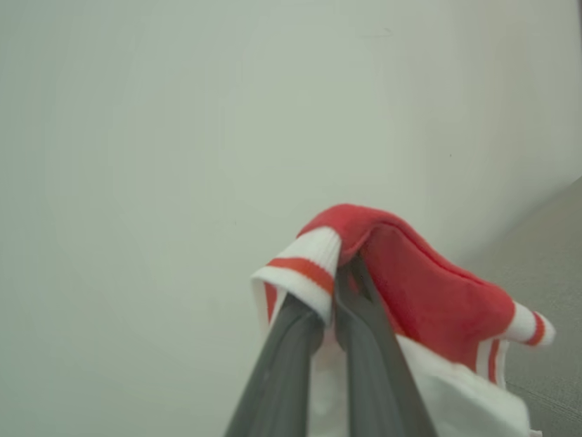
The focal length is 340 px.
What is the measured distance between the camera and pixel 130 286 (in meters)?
0.49

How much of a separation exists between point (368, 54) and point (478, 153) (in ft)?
1.45

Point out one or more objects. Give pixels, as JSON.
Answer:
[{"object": "striped red garment", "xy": [431, 288]}]

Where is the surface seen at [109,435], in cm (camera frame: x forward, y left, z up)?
(48.3, 26.1, -31.0)

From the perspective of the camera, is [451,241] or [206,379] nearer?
[206,379]

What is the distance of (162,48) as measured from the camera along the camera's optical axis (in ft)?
1.61

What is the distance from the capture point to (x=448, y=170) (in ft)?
2.69

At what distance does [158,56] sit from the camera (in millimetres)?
491

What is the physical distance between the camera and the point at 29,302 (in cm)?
44.0

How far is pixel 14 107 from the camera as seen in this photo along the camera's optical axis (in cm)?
42.2

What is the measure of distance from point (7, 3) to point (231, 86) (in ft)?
0.89

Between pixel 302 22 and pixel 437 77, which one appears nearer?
pixel 302 22

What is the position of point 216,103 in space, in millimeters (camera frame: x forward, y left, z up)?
(536, 110, 174)

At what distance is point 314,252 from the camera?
0.10 metres

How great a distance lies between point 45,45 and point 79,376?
421 mm

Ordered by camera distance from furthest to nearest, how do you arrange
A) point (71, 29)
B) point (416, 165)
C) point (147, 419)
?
point (416, 165), point (147, 419), point (71, 29)

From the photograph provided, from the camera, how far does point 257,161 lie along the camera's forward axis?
22.73 inches

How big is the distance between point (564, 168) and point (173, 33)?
4.401 ft
